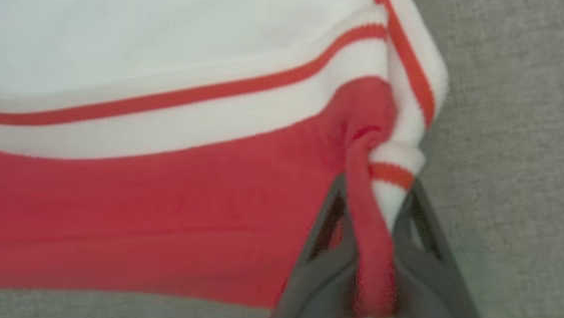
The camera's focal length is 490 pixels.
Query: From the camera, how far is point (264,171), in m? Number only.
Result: 0.137
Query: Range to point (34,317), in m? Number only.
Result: 0.165
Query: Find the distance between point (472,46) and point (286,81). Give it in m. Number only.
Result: 0.052
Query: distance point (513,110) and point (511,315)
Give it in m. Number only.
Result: 0.055
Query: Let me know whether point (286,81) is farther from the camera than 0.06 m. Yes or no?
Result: Yes.
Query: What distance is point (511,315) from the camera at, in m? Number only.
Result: 0.122
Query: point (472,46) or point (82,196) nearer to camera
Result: point (472,46)
